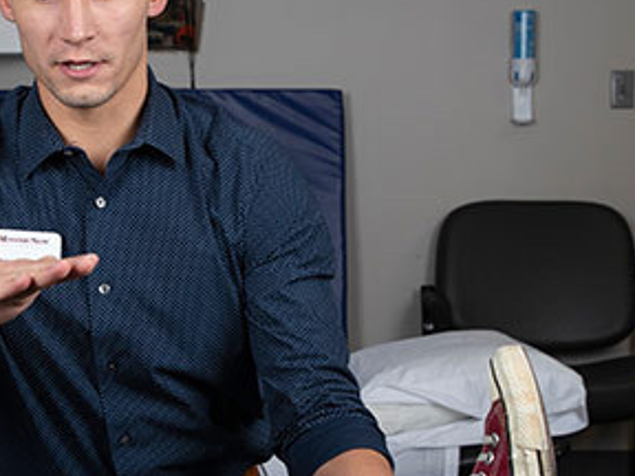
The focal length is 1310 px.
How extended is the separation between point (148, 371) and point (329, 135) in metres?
2.35

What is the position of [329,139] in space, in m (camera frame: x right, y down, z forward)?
(0.03, -0.29, 4.00)

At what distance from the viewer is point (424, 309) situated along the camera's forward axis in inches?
149

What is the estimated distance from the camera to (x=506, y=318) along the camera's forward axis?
3.93 meters

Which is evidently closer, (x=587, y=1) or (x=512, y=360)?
(x=512, y=360)

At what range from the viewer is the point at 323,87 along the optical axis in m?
4.11

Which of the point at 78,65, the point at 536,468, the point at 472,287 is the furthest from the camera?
the point at 472,287

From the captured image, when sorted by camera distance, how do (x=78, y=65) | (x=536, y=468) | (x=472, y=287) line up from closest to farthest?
(x=536, y=468) → (x=78, y=65) → (x=472, y=287)

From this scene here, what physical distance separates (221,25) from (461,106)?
30.8 inches

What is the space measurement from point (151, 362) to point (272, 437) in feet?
0.62

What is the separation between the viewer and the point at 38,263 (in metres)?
1.28

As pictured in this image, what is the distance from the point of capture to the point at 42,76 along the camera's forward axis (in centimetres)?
171

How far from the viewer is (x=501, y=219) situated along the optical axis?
401 centimetres

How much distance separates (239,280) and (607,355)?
263 centimetres

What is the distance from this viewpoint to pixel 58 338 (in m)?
1.71

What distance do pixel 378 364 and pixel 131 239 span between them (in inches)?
64.6

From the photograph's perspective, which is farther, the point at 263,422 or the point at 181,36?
the point at 181,36

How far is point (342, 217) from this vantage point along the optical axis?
400cm

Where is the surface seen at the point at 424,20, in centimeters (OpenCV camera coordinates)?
(32, -66, 411)

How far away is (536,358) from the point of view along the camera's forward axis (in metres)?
3.37

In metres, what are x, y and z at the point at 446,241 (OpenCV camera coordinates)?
(0.38, 0.01, 4.00)

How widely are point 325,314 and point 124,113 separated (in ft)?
1.28
